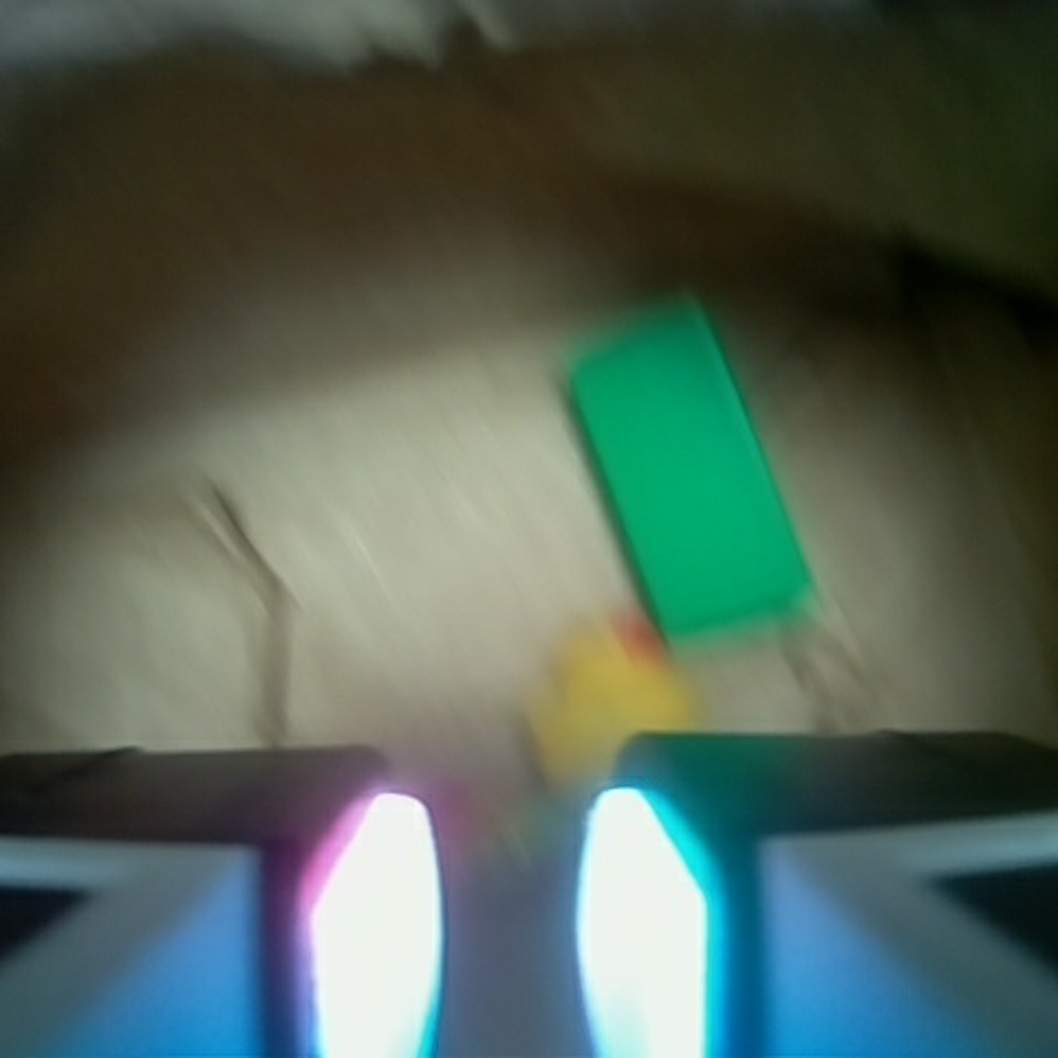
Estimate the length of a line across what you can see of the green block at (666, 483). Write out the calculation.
Physical span ≈ 2.9 cm
Edges: (611, 505), (758, 447)
Apparent span = √((758 - 611)² + (505 - 447)²) = 158 px
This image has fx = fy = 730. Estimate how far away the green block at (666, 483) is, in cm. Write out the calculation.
Distance = focal length × physical span / apparent span = 730 × 2.9 / 158 = 13.4 cm
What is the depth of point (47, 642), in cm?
14.1
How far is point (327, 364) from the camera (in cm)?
14.6
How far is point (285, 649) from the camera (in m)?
0.143
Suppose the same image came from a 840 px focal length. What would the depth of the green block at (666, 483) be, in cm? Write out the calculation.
Distance = focal length × physical span / apparent span = 840 × 2.9 / 158 = 15.4 cm
